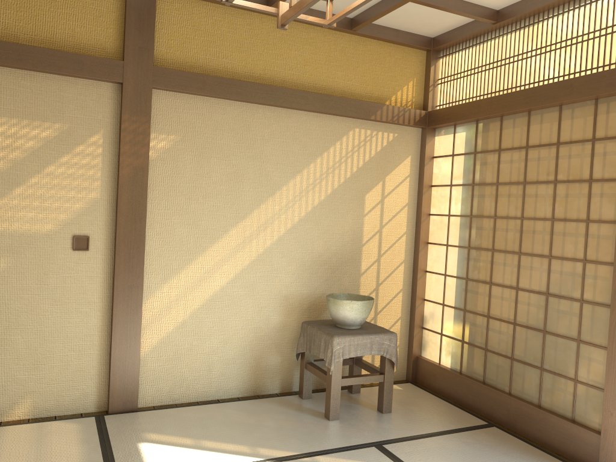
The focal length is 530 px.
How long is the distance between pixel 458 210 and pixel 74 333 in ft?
9.89

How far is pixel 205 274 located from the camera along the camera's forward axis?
391 cm

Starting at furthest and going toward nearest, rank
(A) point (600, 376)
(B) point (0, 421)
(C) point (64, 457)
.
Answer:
(B) point (0, 421)
(A) point (600, 376)
(C) point (64, 457)

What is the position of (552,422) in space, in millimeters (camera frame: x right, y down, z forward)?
(1567, 1228, 3419)

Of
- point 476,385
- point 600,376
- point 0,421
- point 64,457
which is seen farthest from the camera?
point 476,385

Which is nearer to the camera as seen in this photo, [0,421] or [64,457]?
[64,457]

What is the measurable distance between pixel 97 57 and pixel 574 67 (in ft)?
10.1

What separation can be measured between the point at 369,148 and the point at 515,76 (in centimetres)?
124

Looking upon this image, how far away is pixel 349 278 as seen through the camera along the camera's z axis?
445 cm

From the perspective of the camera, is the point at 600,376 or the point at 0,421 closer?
the point at 600,376

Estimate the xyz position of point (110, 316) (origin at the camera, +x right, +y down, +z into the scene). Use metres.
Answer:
(-1.35, 0.59, 3.65)

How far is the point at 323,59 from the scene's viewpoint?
4.23 m

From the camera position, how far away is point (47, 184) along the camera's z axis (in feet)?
11.3

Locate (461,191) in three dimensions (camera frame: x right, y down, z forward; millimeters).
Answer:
(1244, -320, 4334)

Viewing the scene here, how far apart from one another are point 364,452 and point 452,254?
185 cm

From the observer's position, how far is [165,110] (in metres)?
3.72

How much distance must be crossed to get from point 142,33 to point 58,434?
103 inches

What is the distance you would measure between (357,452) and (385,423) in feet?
1.75

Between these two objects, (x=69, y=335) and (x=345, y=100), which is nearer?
(x=69, y=335)

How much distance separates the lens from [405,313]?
4.71 meters

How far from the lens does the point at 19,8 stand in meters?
3.31

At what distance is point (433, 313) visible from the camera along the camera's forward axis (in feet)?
15.1

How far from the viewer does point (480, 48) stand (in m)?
4.19
